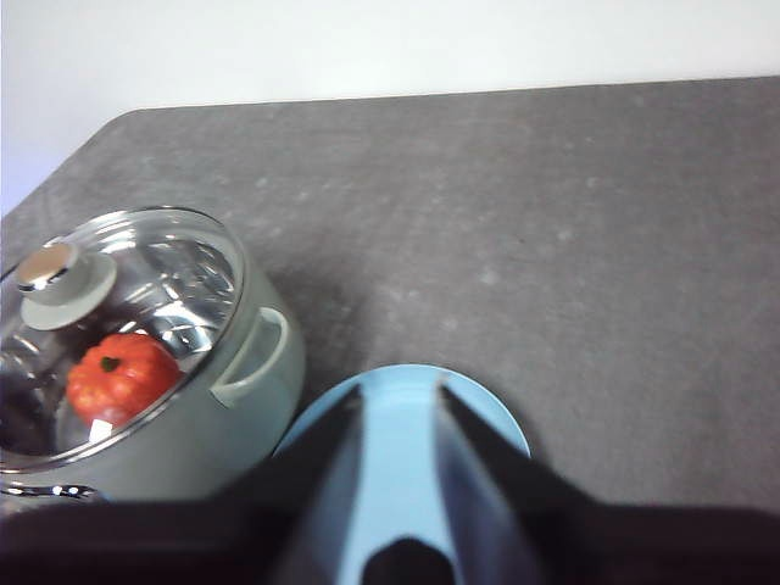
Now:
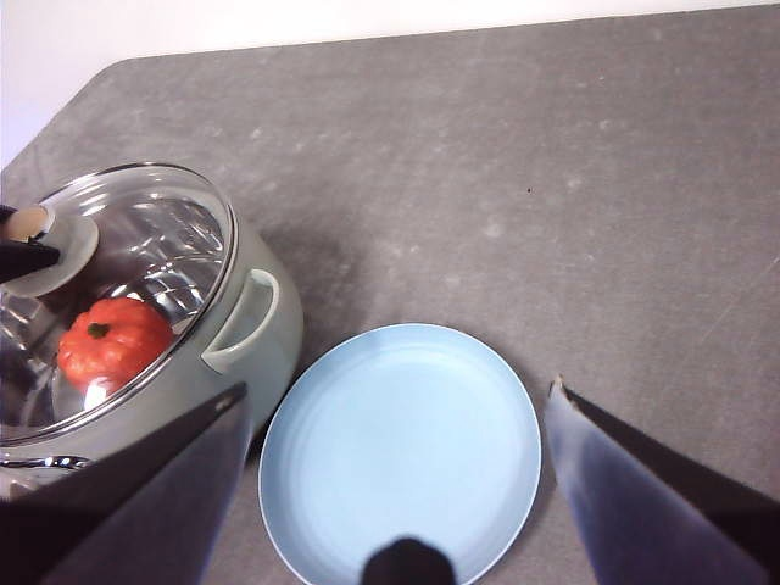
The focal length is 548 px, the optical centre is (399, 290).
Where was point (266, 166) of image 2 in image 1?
[271, 213]
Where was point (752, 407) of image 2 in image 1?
[736, 450]
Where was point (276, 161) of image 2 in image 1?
[280, 208]
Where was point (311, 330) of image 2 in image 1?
[312, 370]
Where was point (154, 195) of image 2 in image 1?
[170, 236]
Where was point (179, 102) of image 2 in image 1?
[188, 151]
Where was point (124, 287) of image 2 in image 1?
[133, 323]
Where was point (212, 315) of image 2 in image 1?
[222, 351]
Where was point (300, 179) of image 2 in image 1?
[304, 226]
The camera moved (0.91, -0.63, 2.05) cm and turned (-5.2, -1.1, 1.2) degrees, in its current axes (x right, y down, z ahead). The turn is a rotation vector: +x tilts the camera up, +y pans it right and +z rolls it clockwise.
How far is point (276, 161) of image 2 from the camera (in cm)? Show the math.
Match in image 1: (280, 208)
Lens distortion: small
Corrected for the turn = (280, 208) rotated by (5.2, 1.1, -1.2) degrees = (287, 159)
Disparity in x = 287 - 276 = 11 px
Pixels from centre = 287 - 399 = -112 px
Depth = (focal length × move right - pixels from centre × move ahead) / disparity = (548 × 0.91 - (-112) × 2.05) / 11 = (498.68 - (-229.6)) / 11 = 728.28 / 11 = 66.2 cm
